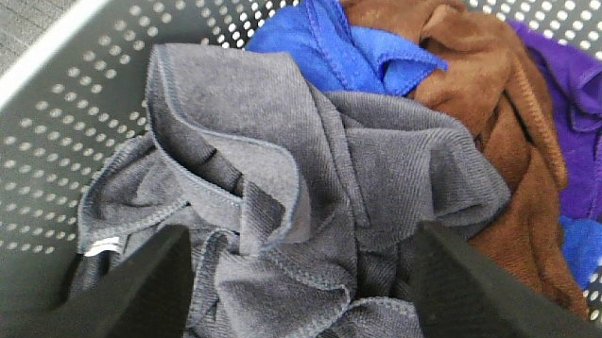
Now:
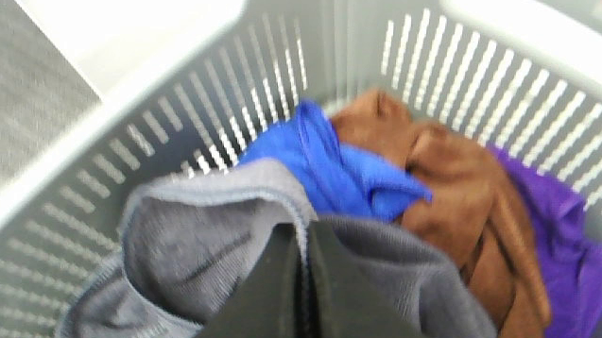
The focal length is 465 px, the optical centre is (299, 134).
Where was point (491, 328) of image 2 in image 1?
[506, 188]
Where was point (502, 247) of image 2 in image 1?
[518, 116]
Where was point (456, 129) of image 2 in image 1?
[474, 7]
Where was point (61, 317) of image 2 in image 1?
[82, 197]
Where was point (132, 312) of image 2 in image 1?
[151, 192]
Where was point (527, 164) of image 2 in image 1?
[549, 36]
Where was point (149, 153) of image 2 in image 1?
[152, 32]
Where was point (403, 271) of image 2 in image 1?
[415, 134]
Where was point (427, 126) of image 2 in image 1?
[442, 1]
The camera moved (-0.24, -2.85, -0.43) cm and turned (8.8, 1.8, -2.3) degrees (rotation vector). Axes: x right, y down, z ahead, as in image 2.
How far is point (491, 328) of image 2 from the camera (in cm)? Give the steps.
Match in image 1: (506, 188)
Lens distortion: small
Corrected for the turn = (506, 188) rotated by (-8.8, -1.8, 2.3) degrees = (491, 269)
Parallax in y = 269 - 328 = -59 px
Pixels from centre = 269 - 134 = 135 px
Depth = (focal length * move down - pixels from centre * move ahead) / parallax = (465 * (-2.85) - 135 * (-0.43)) / (-59) = (-1325.25 - (-58.05)) / (-59) = -1267.2 / (-59) = 21.5 cm
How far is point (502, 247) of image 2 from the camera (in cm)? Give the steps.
Match in image 1: (518, 116)
Lens distortion: small
Corrected for the turn = (518, 116) rotated by (-8.8, -1.8, 2.3) degrees = (501, 196)
Parallax in y = 196 - 247 = -51 px
Pixels from centre = 196 - 134 = 62 px
Depth = (focal length * move down - pixels from centre * move ahead) / parallax = (465 * (-2.85) - 62 * (-0.43)) / (-51) = (-1325.25 - (-26.66)) / (-51) = -1298.59 / (-51) = 25.5 cm
